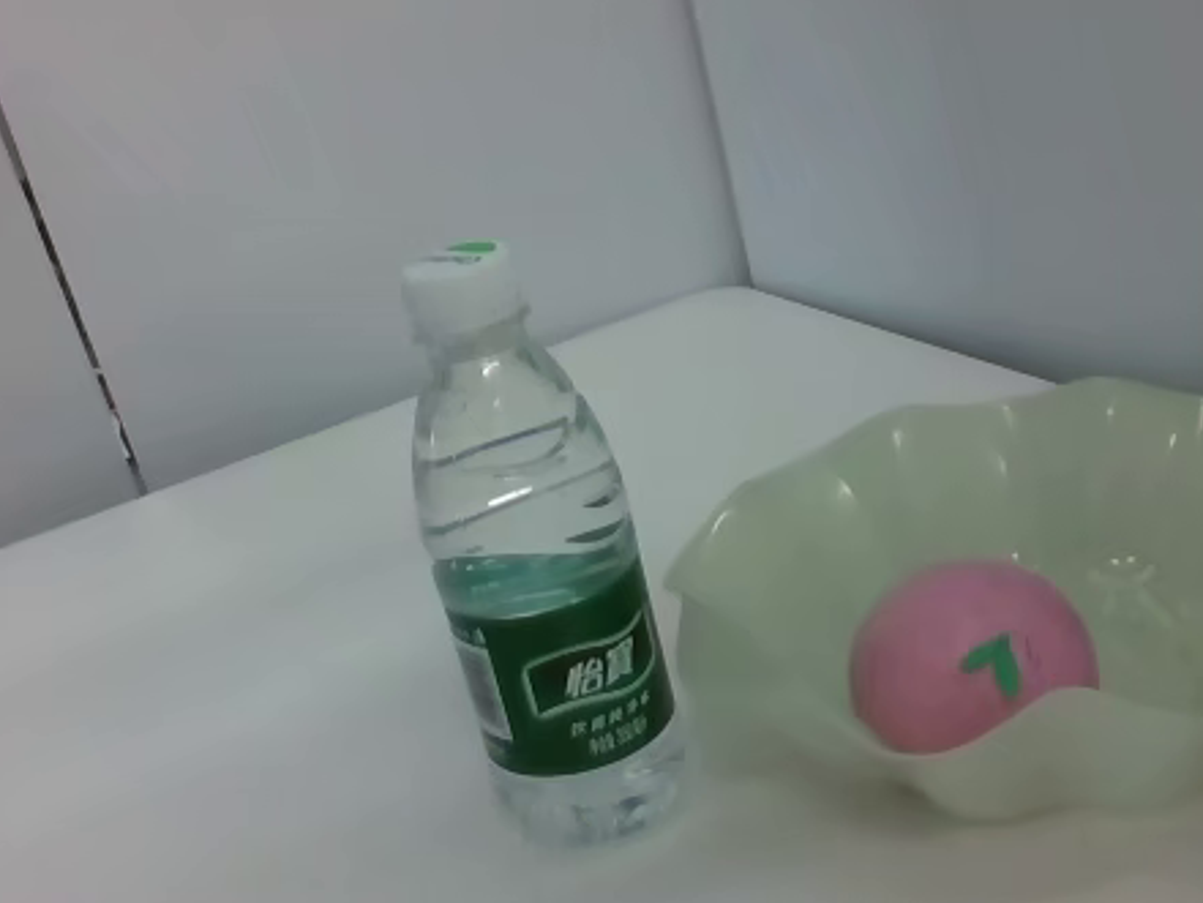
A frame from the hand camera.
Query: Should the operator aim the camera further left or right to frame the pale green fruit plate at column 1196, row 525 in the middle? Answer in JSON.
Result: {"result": "right"}
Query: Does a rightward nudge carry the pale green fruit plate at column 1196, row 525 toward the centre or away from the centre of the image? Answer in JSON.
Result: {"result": "away from the centre"}
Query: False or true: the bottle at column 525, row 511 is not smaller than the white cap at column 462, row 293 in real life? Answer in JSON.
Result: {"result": "true"}
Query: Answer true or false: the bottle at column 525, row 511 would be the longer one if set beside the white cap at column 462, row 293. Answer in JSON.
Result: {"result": "true"}
